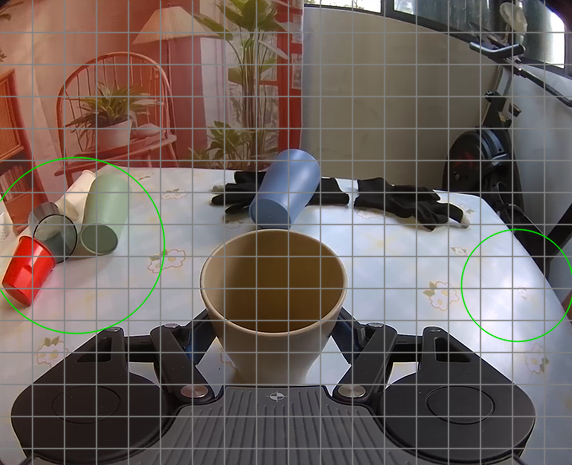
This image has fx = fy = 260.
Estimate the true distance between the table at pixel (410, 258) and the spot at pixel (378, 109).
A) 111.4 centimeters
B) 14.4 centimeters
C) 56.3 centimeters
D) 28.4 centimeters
A) 111.4 centimeters
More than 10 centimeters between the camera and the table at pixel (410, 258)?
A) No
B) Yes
B) Yes
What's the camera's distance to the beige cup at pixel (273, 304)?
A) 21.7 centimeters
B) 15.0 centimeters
B) 15.0 centimeters
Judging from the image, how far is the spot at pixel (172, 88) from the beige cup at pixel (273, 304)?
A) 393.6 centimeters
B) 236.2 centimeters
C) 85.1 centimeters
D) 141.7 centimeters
C) 85.1 centimeters
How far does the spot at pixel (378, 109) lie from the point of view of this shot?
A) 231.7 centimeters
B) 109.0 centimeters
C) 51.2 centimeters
B) 109.0 centimeters
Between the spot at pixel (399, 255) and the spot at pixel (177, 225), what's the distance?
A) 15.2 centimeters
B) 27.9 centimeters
B) 27.9 centimeters
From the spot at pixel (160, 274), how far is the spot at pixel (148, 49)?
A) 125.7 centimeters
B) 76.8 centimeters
B) 76.8 centimeters
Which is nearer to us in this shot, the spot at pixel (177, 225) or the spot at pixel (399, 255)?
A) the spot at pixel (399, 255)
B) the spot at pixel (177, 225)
A) the spot at pixel (399, 255)
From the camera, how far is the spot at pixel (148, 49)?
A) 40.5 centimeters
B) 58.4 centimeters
B) 58.4 centimeters
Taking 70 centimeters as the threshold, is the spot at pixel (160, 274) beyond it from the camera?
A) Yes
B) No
B) No
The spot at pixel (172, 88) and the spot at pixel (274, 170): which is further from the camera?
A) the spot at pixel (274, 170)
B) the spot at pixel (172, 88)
B) the spot at pixel (172, 88)
